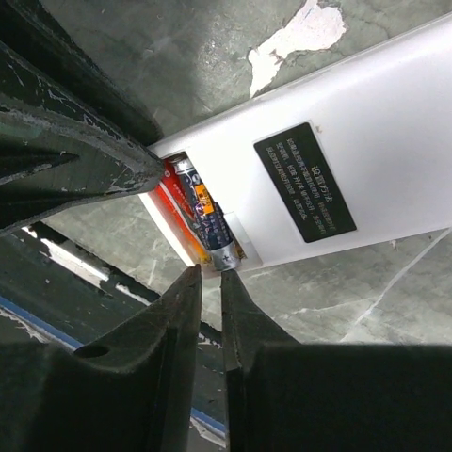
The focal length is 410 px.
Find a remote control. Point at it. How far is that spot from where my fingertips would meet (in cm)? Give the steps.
Where the fingertips would meet: pixel (209, 275), depth ≈ 14.9 cm
Remote control: pixel (421, 160), depth ≈ 10.7 cm
Ahead = object depth − fingertip depth = 10.7 − 14.9 = -4.2 cm
Right of the fingertips ≈ 5.7 cm
Down from the fingertips ≈ -3.5 cm
Straight-line distance = √(ahead² + right² + down²) = √((-4.2)² + 5.7² + (-3.5)²) = 7.9 cm
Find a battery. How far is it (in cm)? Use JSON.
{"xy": [205, 218], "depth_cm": 13.7}
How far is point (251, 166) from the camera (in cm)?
12.1
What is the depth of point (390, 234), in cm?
12.2
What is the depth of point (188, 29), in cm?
12.0
